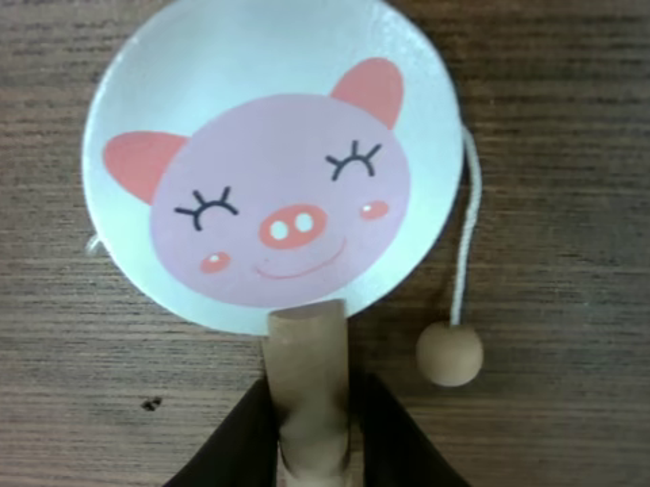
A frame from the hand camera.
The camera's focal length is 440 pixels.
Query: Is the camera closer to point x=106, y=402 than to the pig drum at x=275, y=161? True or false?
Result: false
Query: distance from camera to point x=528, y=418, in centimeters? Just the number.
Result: 9.9
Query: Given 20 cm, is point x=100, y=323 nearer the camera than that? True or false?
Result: true
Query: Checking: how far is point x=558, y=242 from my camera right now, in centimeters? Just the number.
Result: 7.7
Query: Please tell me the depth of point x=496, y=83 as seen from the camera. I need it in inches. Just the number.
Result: 2.6
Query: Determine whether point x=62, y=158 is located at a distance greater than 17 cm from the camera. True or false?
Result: false
